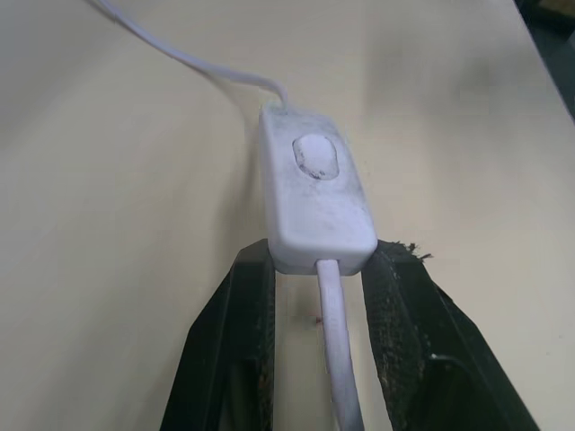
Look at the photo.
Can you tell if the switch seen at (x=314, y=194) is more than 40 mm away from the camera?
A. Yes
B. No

A

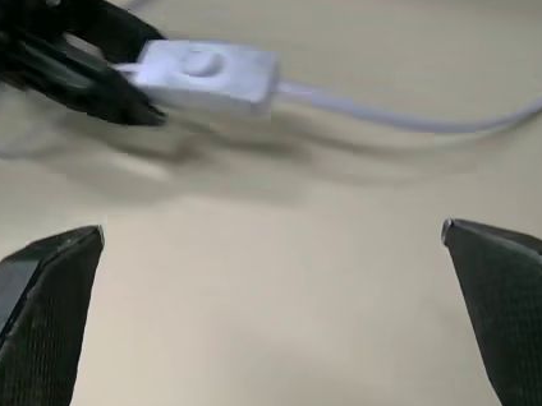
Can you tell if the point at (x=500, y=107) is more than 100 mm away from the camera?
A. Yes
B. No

A

